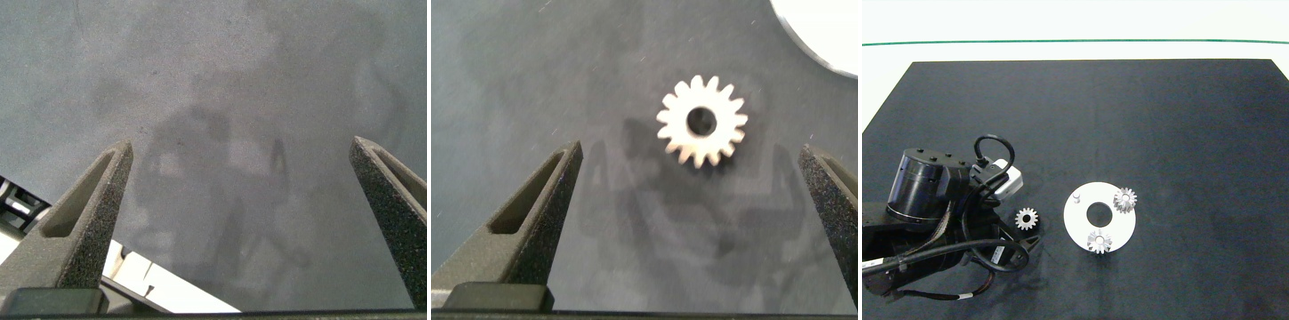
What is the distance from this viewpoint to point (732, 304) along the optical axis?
0.573 ft

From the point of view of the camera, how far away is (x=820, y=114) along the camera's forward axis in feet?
0.506

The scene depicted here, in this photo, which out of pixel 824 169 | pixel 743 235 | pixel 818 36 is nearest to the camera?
pixel 824 169

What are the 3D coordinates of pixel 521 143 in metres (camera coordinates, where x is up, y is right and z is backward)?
(0.009, -0.069, -0.169)

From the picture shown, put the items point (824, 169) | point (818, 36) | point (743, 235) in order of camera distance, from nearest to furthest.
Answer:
point (824, 169)
point (818, 36)
point (743, 235)

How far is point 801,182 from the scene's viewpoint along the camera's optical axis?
161mm

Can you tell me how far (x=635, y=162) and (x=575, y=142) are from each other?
0.158 ft

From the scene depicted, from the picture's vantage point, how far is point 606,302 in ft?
0.593

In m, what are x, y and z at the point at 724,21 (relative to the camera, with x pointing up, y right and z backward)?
(0.074, 0.043, -0.151)

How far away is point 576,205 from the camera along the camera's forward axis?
17.2cm

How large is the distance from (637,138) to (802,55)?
0.331 ft

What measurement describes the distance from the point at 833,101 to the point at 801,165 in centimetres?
5.8

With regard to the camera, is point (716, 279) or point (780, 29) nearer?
point (780, 29)

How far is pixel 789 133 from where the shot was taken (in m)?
0.157

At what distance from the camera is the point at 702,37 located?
0.153 metres

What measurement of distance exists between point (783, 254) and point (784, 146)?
6.5cm

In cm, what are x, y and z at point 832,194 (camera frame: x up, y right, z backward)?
(-1.2, 6.5, -9.5)

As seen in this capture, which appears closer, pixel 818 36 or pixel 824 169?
pixel 824 169

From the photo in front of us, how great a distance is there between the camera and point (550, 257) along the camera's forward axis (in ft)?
0.310

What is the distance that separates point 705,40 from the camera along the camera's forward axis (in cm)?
15.3

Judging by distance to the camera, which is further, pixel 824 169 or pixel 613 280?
pixel 613 280

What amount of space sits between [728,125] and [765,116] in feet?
0.119

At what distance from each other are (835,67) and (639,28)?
10.7 cm
